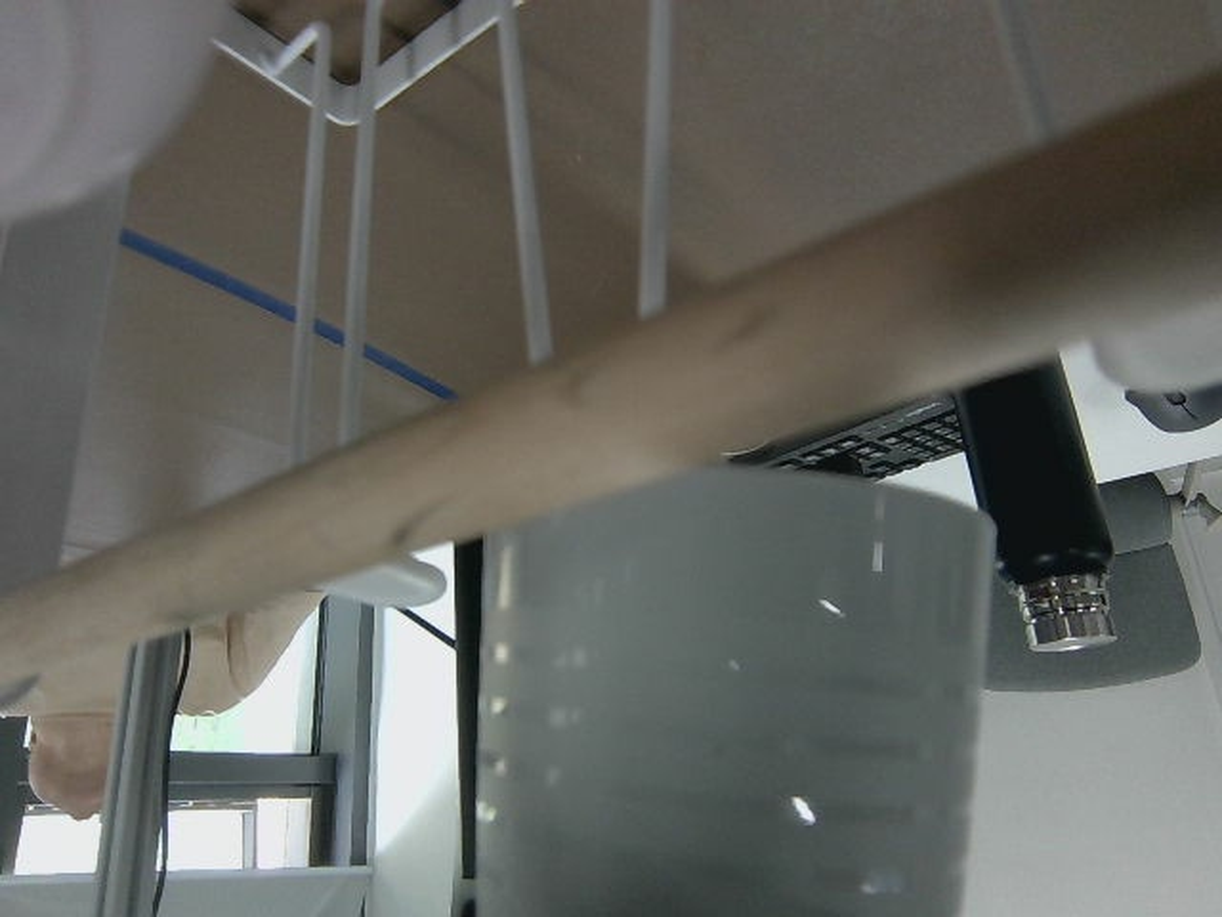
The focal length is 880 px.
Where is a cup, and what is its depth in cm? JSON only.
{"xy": [736, 654], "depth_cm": 10.4}
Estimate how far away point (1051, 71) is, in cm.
26.9
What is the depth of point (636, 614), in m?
0.107
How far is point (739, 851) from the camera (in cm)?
10.2
